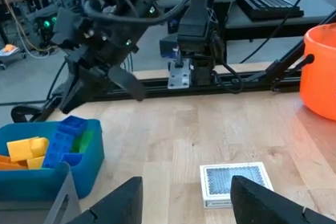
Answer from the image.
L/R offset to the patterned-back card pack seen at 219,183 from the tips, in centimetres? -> About 7 centimetres right, I think.
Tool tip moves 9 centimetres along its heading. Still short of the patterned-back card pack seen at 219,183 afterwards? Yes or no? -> yes
